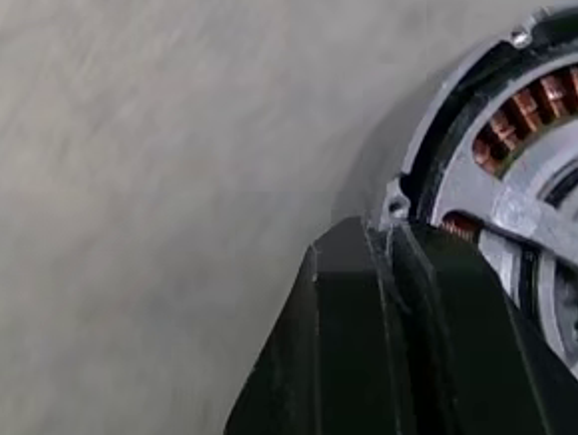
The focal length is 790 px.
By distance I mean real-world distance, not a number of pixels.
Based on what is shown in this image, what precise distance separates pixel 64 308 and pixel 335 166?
48mm

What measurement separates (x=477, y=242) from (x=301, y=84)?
40mm

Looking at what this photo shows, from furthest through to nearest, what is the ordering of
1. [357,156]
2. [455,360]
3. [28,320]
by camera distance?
1. [357,156]
2. [28,320]
3. [455,360]

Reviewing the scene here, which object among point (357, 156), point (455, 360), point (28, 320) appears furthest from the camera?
point (357, 156)

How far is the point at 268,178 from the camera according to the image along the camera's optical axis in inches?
4.88

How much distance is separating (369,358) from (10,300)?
0.200 ft

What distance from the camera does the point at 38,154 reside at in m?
0.113

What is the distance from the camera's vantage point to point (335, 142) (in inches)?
5.11

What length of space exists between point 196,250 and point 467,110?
44 mm

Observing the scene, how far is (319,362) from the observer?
6.6cm

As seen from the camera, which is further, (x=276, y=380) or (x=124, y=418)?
(x=124, y=418)

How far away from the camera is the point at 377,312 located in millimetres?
72

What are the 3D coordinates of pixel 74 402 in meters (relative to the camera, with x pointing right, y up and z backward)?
(-0.029, -0.025, -0.108)

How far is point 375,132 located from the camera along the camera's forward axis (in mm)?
133

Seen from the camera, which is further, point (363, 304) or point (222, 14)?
point (222, 14)

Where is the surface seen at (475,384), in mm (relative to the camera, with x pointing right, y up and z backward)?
(15, -13, -64)

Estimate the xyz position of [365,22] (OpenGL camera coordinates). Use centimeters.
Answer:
(1.3, 3.4, -13.5)

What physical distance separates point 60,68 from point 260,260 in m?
0.041

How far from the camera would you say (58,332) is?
0.359 ft

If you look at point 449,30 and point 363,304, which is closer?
point 363,304

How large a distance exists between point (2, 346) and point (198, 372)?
27 millimetres

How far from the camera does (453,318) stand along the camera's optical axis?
7.0 centimetres

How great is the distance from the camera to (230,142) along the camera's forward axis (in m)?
0.123
